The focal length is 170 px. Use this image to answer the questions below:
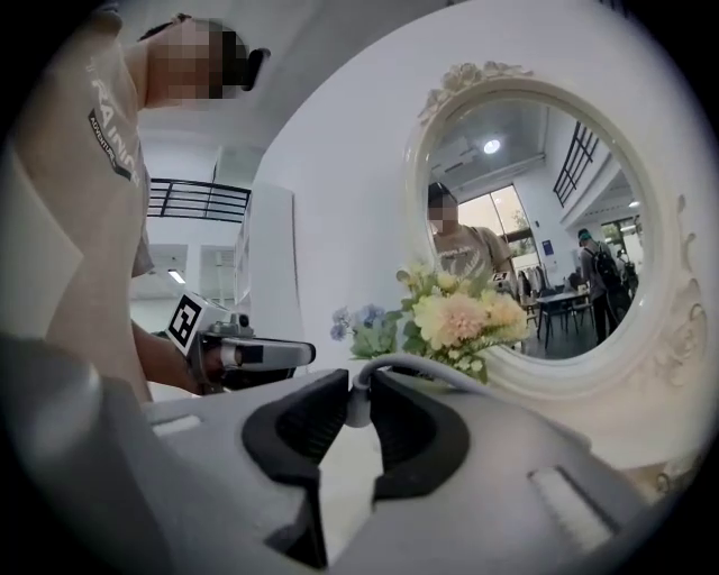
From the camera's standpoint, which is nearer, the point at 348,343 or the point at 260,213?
the point at 348,343

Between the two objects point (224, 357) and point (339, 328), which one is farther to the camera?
point (339, 328)

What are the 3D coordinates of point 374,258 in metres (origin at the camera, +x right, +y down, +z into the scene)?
(0.043, -0.081, 0.498)

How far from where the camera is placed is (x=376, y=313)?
38.4 centimetres

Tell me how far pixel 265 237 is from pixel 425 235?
862 millimetres

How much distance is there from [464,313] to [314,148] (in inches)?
45.07

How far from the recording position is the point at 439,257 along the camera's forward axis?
32.1cm

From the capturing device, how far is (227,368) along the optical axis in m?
0.159

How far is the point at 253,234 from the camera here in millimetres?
815

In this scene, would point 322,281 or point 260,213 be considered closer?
point 322,281

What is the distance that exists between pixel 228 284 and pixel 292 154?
3.330 m

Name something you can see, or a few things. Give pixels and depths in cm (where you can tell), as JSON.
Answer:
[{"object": "plug", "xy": [356, 407], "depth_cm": 9.9}, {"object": "oval mirror", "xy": [539, 225]}]

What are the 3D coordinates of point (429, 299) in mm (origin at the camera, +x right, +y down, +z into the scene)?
(102, 19, 239)

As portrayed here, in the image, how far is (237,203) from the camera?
2.803m

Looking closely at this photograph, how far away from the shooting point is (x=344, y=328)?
420 millimetres

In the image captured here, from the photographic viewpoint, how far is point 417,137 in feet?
1.054

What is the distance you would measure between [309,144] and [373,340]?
4.005 feet

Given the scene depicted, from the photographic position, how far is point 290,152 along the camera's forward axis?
3.848 feet
